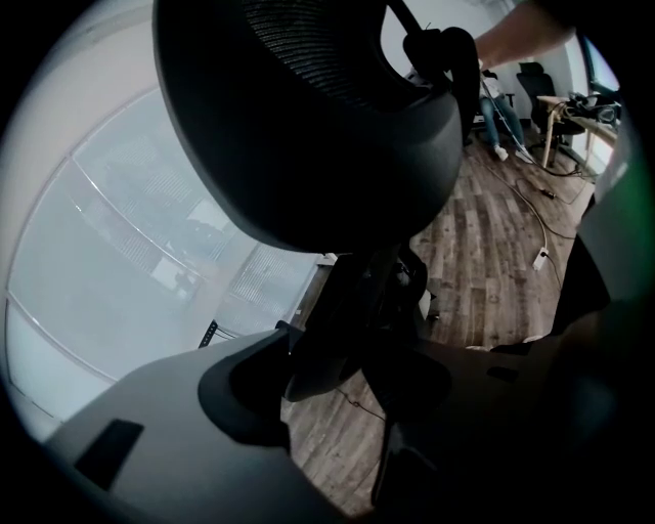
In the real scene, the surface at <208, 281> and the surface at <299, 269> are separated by 89 centimeters, point to point.
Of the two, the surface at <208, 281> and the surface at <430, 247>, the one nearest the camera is the surface at <208, 281>.
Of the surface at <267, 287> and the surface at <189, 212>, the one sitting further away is the surface at <267, 287>.
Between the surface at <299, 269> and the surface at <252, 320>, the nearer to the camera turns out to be the surface at <252, 320>.
